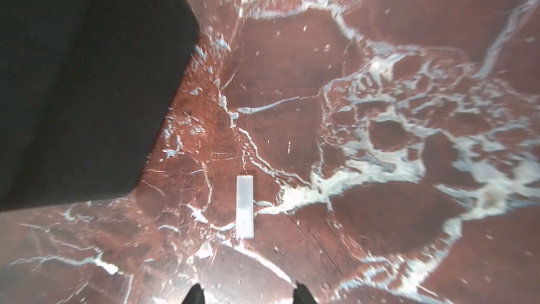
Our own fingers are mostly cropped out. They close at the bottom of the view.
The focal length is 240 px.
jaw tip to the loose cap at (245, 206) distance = 8cm.
